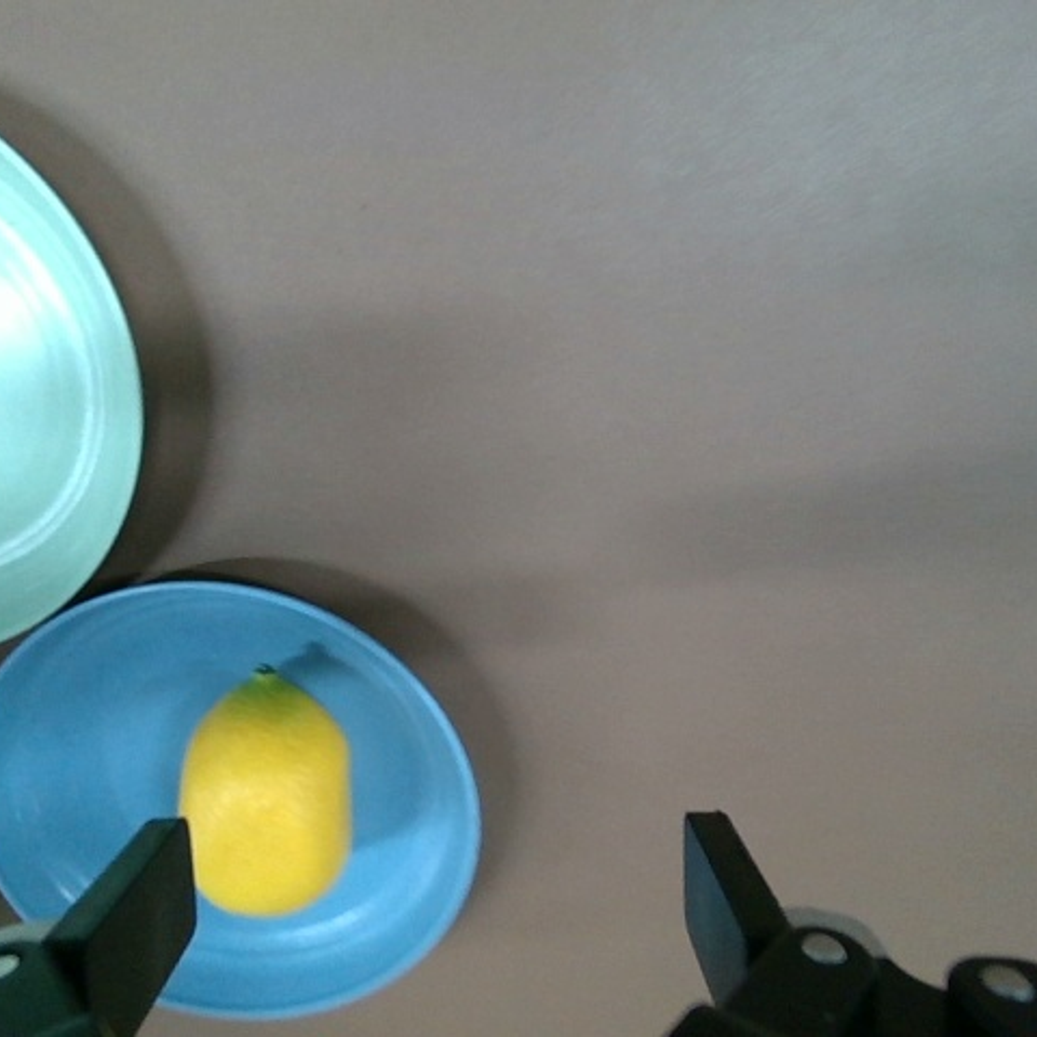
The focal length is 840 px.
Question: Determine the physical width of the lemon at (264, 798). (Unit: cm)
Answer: 5.8

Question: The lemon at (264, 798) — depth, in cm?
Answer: 28.2

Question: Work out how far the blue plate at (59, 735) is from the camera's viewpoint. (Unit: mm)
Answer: 325

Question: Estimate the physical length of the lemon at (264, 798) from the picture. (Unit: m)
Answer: 0.084

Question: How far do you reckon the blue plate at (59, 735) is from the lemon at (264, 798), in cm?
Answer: 10.2

